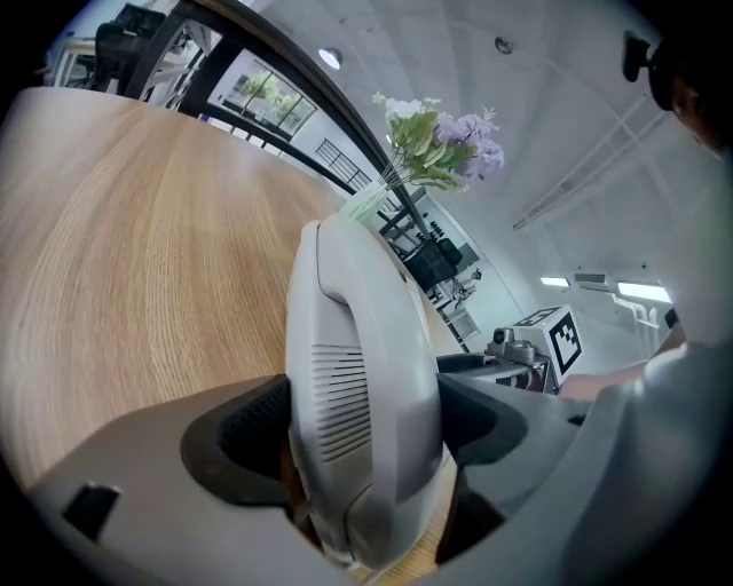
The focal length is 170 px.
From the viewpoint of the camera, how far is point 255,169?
240 mm

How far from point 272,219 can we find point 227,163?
0.458 ft

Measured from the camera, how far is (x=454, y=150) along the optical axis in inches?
7.26

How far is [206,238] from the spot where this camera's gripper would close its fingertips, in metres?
0.17

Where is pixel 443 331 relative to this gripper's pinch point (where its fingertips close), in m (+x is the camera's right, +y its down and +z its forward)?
(0.268, 0.077, 0.458)

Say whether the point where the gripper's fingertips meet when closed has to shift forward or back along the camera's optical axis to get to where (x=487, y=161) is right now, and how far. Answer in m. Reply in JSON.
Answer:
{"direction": "forward", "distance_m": 0.045}

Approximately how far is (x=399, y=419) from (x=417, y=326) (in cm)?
3.5

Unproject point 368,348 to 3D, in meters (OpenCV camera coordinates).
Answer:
(0.001, 0.020, 0.062)

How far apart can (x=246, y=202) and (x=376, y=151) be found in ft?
2.24

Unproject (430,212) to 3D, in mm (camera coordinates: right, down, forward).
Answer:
(2218, -2791, 5366)

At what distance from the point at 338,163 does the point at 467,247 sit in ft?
16.72

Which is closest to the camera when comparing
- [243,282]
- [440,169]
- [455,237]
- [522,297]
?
[243,282]

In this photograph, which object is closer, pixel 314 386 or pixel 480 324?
pixel 314 386

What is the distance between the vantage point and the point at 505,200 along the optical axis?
3.52 m

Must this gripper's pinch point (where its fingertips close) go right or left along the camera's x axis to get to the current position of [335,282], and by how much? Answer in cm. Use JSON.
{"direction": "left", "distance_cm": 2.1}

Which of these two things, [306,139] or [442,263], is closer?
[442,263]

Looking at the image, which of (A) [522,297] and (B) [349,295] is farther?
(A) [522,297]

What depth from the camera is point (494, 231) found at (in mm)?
4208

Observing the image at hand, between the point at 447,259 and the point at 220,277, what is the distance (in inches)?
84.15

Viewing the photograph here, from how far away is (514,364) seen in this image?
139 millimetres

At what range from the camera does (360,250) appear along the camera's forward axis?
0.08 metres

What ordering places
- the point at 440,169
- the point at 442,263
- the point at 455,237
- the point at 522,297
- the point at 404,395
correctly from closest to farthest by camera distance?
the point at 404,395 < the point at 440,169 < the point at 442,263 < the point at 522,297 < the point at 455,237

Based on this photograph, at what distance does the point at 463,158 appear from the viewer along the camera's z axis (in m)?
0.18

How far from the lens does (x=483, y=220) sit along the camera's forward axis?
430.2 cm

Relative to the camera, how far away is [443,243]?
1.93m

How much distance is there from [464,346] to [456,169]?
18.396 ft

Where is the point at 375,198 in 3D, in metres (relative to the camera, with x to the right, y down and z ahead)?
(0.018, -0.171, 0.285)
